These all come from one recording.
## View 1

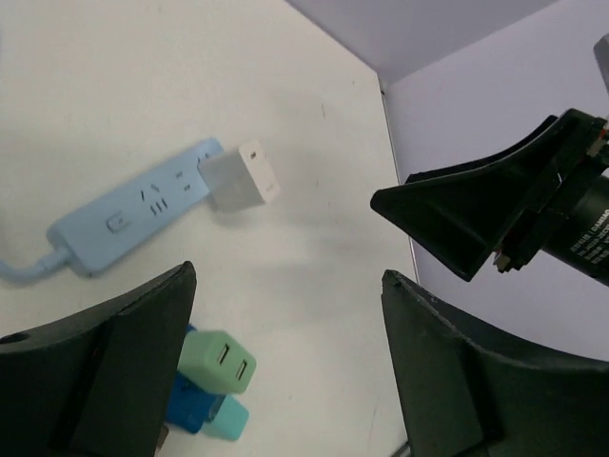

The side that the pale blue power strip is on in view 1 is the left.
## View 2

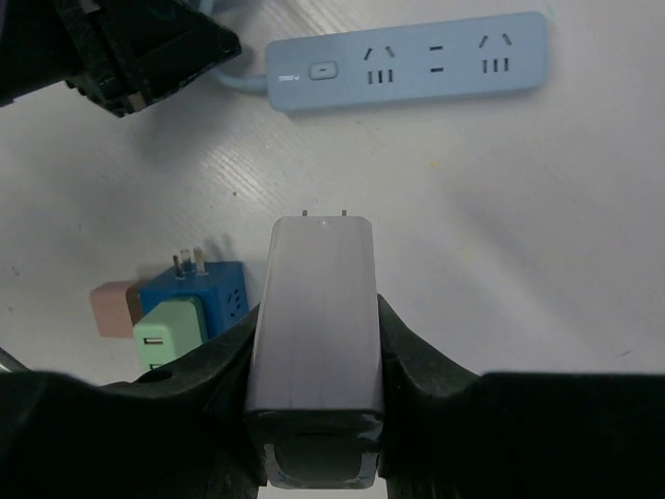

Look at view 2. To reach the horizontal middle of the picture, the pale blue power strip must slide left.
